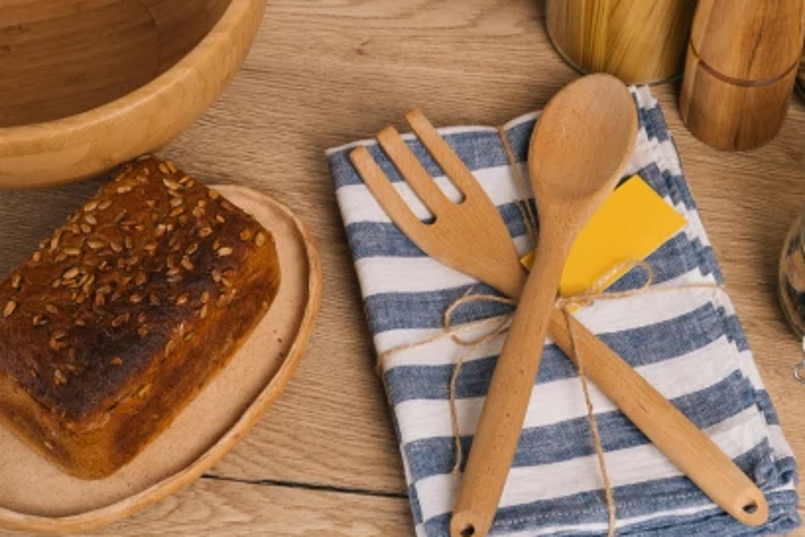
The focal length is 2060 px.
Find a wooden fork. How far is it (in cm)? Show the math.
Pixel: (504, 274)
Edge pixels: (378, 140), (764, 522)
Span in pixels = √((764 − 378)² + (522 − 140)²) = 543 px
Real span ≈ 31.1 cm
Distance from the camera = focal length × real span / span in pixels = 2060 × 31.1 / 543 = 118.0 cm
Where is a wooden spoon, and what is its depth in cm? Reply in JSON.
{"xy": [563, 209], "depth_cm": 118.0}
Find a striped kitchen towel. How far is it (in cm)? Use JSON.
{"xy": [557, 410], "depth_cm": 113.9}
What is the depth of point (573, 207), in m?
1.178
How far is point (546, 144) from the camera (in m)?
1.212
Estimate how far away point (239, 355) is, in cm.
117.1
